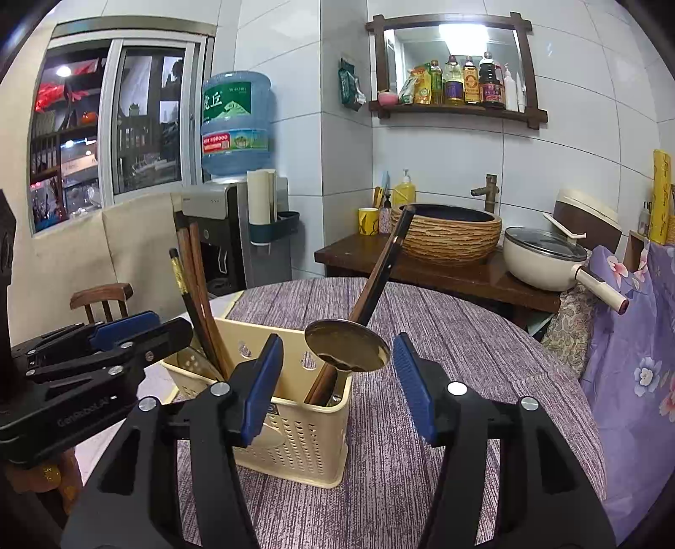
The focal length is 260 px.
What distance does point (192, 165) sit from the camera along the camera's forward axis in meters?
0.896

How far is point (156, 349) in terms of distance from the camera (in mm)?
106

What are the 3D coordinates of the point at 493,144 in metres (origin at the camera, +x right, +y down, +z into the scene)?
(0.626, -0.518, 0.817)

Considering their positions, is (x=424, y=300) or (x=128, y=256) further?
(x=128, y=256)

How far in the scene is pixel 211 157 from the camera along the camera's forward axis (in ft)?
2.456

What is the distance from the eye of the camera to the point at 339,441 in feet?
0.532

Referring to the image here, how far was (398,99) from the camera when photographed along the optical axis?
0.878m

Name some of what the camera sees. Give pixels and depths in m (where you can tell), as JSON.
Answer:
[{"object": "metal spoon", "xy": [346, 351], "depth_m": 0.128}, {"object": "tabletop", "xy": [443, 330], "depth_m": 0.443}, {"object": "water dispenser", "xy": [228, 237]}, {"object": "cream pot", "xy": [544, 262], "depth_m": 0.497}, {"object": "woven-look basin", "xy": [447, 237], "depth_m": 0.662}]

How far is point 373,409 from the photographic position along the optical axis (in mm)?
292

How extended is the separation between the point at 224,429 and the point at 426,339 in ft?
1.341

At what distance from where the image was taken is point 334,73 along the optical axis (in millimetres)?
747

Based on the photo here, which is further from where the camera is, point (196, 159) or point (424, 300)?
point (196, 159)

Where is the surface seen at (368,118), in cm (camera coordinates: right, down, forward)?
(13.7, -69.1, 101.4)

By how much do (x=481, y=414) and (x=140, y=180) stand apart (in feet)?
3.705

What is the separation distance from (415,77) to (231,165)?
80.4cm

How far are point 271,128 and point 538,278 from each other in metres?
1.004

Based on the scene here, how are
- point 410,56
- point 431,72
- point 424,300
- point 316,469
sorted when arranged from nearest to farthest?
point 316,469 < point 424,300 < point 431,72 < point 410,56

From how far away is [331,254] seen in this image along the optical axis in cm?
85.2
